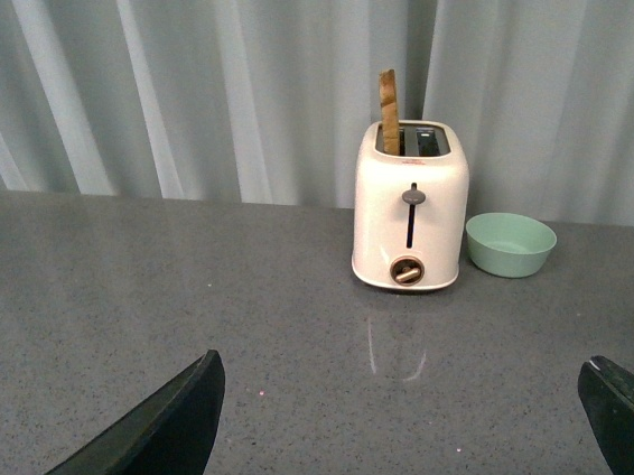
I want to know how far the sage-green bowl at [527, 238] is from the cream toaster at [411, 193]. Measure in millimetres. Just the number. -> 276
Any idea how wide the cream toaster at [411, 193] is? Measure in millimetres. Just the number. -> 123
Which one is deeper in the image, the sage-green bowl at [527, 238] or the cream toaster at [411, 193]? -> sage-green bowl
